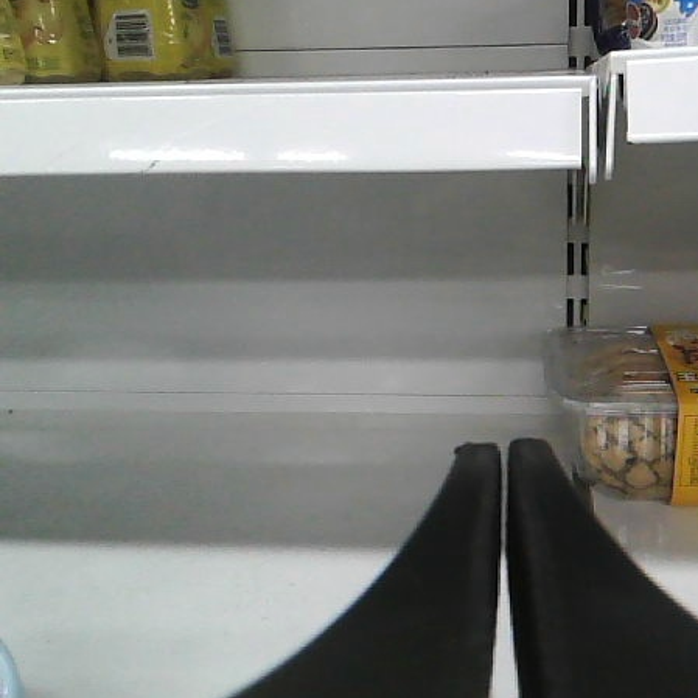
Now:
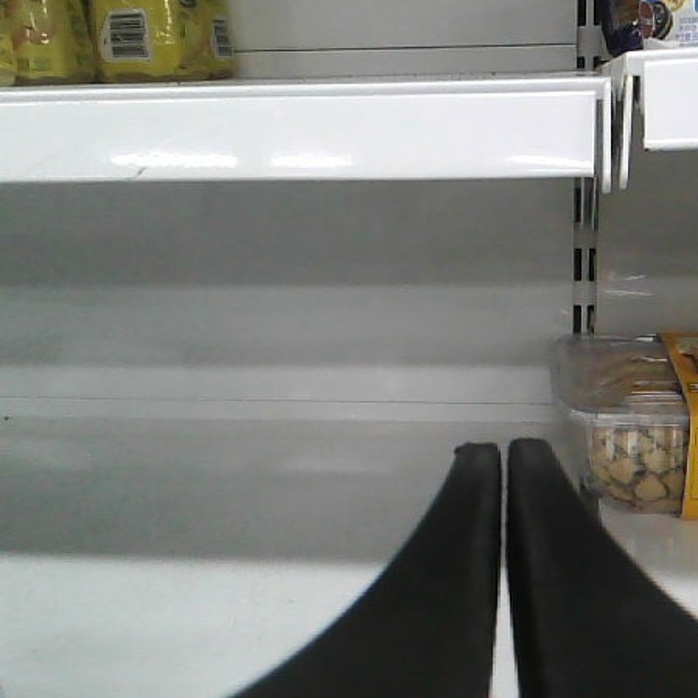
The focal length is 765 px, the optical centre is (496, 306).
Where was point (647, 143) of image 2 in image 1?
[630, 137]
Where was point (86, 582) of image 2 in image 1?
[91, 568]
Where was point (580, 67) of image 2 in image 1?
[572, 66]
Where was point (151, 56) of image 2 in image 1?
[155, 56]
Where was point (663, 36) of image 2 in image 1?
[649, 37]
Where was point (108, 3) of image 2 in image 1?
[113, 4]
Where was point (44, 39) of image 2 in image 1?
[52, 39]
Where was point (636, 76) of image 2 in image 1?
[620, 75]
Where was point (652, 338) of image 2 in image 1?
[642, 330]
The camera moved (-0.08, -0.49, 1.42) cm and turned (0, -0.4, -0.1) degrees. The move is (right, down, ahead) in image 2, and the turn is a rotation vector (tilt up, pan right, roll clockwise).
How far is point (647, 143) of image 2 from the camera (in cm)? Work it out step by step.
Same point in image 1: (630, 137)
Lens distortion: small
With the camera's turn undone = (630, 137) rotated by (0, 0.4, 0.1) degrees = (636, 137)
Parallax in x = 636 - 647 = -11 px
Pixels from centre = 636 - 496 = 140 px
Depth = (focal length * move right - pixels from centre * move ahead) / parallax = (765 * (-0.08) - 140 * 1.42) / (-11) = (-61.2 - 198.8) / (-11) = -260 / (-11) = 23.6 cm
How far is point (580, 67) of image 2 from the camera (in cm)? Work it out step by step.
Same point in image 1: (572, 66)
Lens distortion: small
With the camera's turn undone = (572, 66) rotated by (0, 0.4, 0.1) degrees = (578, 66)
Parallax in x = 578 - 580 = -2 px, too small to triangulate
Depth by eye: about 58.4 cm
